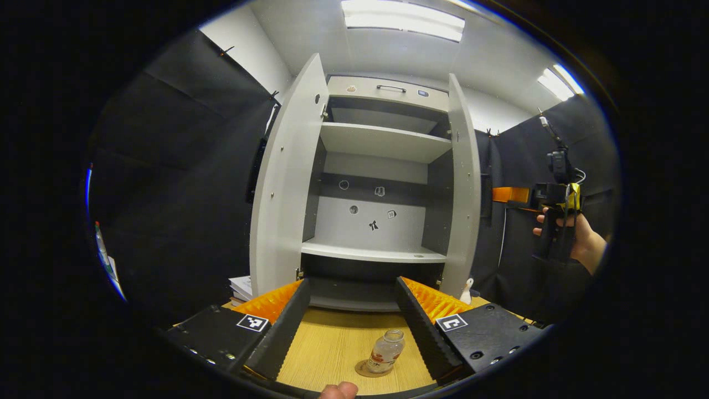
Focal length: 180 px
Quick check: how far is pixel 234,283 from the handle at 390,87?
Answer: around 98.7cm
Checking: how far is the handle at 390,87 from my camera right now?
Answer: around 53.4cm
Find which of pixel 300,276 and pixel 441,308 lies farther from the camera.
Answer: pixel 300,276
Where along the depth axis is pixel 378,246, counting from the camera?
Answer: around 73.0cm
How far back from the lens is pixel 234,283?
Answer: around 44.5cm
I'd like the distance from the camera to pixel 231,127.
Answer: around 69.8cm
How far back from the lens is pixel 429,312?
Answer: around 8.3cm
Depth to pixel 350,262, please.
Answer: around 70.0cm
